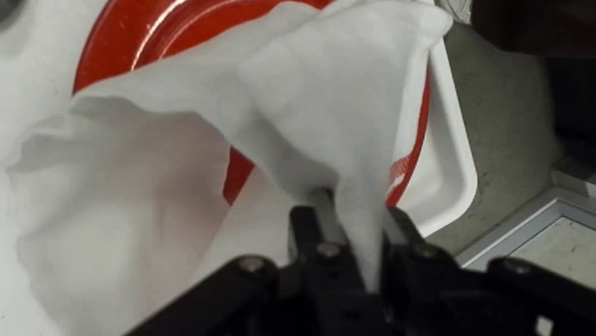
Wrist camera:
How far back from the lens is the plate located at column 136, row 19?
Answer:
Roughly 32 cm from the viewpoint.
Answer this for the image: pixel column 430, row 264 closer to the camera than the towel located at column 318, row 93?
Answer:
yep
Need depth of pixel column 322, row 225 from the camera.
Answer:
I'd say 15 cm.
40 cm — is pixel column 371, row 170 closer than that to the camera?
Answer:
yep
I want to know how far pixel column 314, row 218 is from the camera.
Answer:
Around 16 cm.
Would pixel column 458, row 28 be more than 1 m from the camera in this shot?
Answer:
yep
